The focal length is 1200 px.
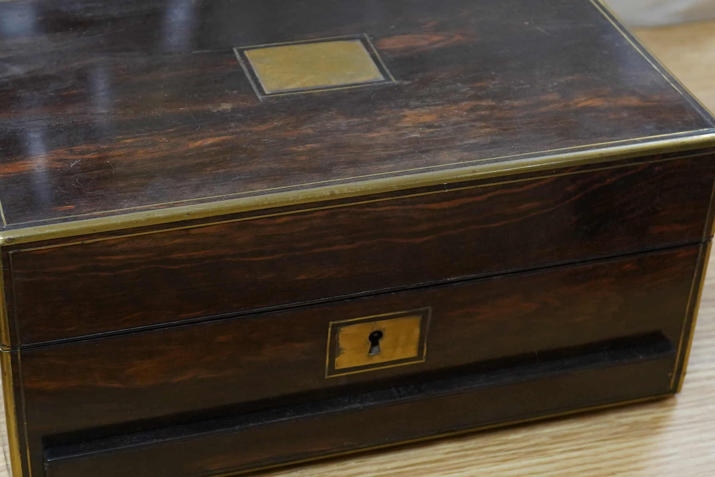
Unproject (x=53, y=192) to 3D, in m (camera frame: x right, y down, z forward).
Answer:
(-0.11, -0.02, 0.45)

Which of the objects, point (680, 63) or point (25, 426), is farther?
point (680, 63)

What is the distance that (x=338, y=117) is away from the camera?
504 mm

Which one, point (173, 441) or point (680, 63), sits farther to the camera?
point (680, 63)

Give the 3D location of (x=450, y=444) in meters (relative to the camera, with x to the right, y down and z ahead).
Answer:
(0.04, 0.09, 0.55)

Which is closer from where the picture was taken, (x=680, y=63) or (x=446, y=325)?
(x=446, y=325)

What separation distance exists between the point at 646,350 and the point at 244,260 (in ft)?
0.68

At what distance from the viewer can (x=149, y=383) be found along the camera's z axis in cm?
48

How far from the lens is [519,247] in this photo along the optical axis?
1.65 feet

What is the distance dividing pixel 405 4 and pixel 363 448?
0.72 feet

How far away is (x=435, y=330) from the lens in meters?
0.51

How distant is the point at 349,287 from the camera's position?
48 centimetres

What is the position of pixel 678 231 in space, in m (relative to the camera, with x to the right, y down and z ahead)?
(0.14, 0.00, 0.53)

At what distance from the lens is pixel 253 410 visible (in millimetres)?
511

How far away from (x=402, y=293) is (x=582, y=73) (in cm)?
14

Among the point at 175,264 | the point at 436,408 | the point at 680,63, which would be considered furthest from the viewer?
the point at 680,63

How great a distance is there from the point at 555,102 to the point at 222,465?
0.69 feet

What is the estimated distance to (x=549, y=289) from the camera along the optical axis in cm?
52

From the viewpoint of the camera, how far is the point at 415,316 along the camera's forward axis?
1.66 feet

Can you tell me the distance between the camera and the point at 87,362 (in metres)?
0.46

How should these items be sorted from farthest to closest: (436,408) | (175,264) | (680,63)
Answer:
(680,63)
(436,408)
(175,264)

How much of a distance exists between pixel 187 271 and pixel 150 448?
3.4 inches

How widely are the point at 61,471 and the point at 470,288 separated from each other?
18 cm
